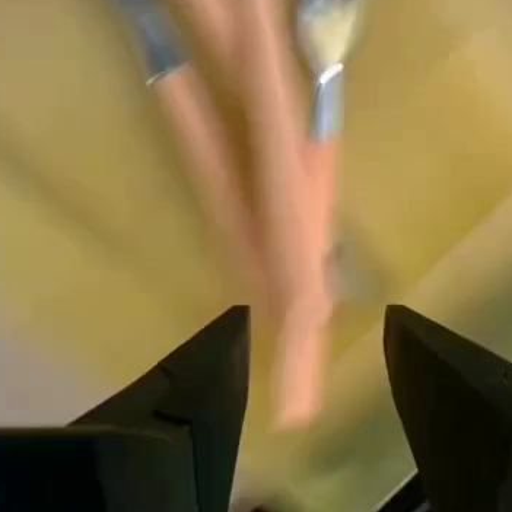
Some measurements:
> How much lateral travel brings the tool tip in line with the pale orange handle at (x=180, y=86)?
4.8 cm left
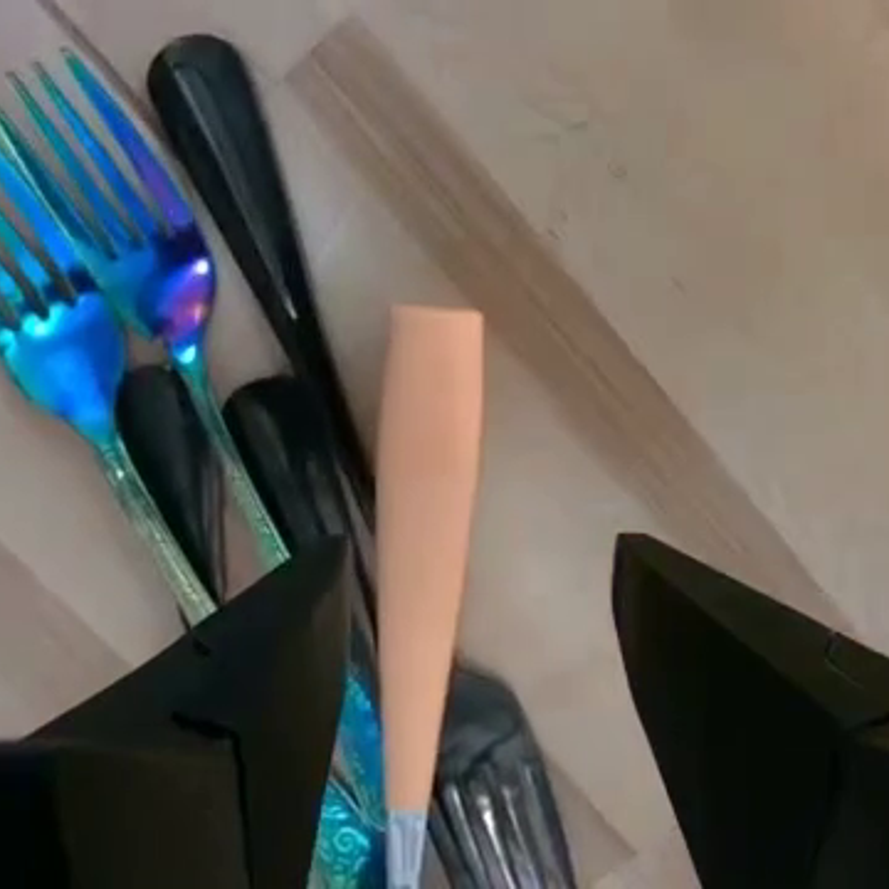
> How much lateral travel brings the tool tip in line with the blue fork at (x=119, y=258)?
7.3 cm left
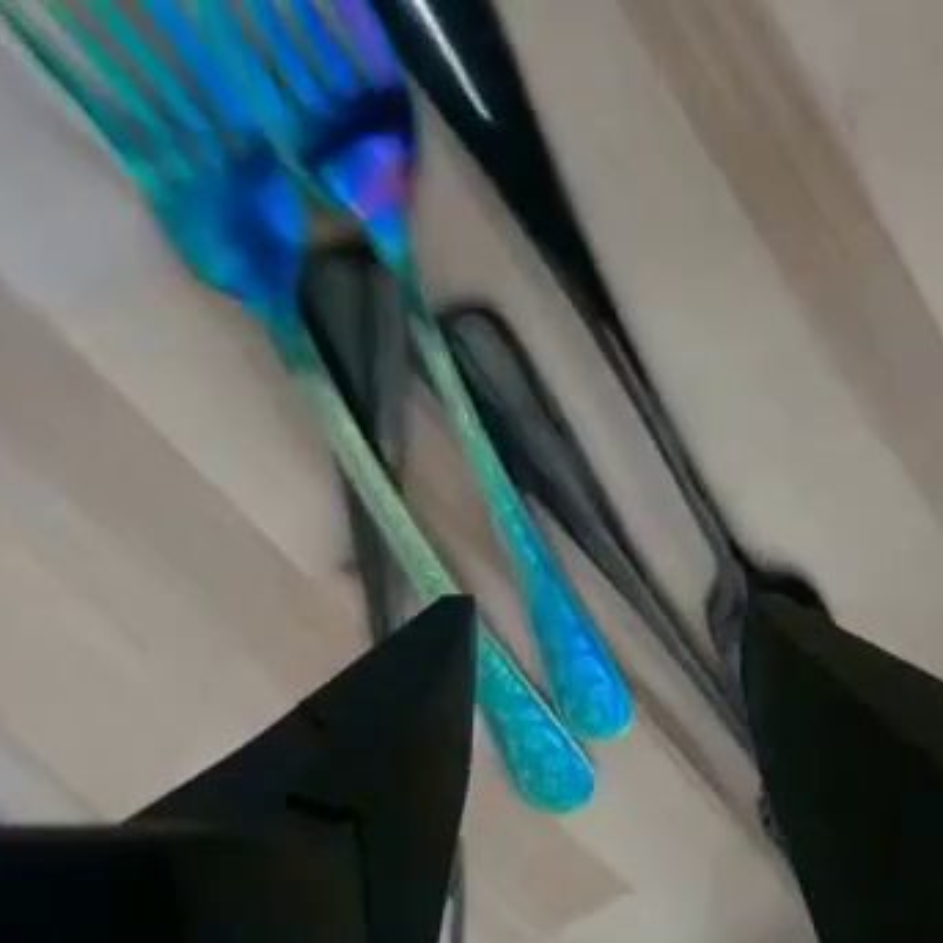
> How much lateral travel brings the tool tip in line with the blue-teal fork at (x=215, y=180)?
6.7 cm left
